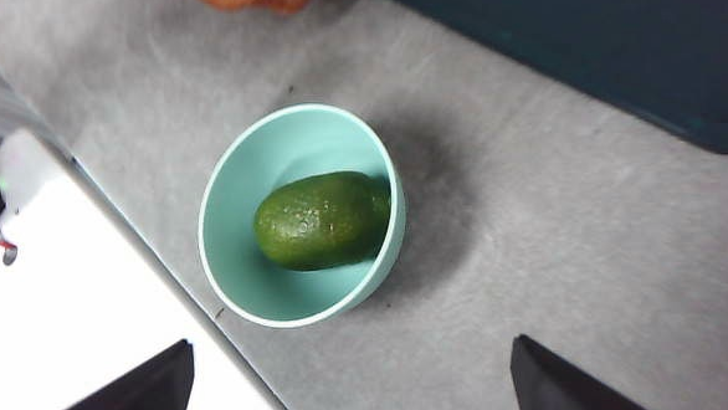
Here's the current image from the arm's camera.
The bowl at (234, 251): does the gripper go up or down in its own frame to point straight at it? You'd move down.
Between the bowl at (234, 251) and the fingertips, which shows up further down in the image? The fingertips are further down in the image.
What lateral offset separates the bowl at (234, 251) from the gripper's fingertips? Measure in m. About 0.068 metres to the left, I think.
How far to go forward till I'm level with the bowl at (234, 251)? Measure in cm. 18.5 centimetres ahead.
